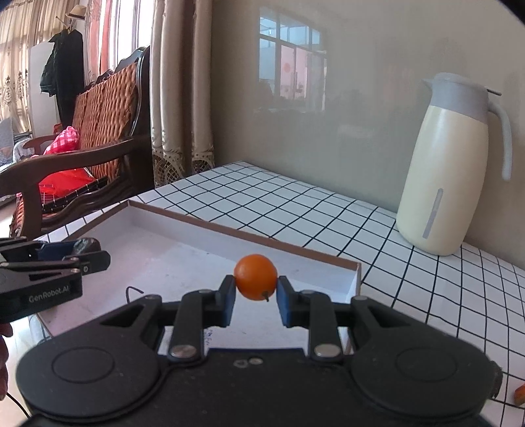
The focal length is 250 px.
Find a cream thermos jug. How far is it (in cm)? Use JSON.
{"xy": [443, 184], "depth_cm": 26.2}
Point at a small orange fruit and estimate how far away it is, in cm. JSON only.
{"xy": [254, 272], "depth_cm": 13.5}
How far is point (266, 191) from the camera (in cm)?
48.4
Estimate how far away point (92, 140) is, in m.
1.011
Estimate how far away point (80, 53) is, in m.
1.281
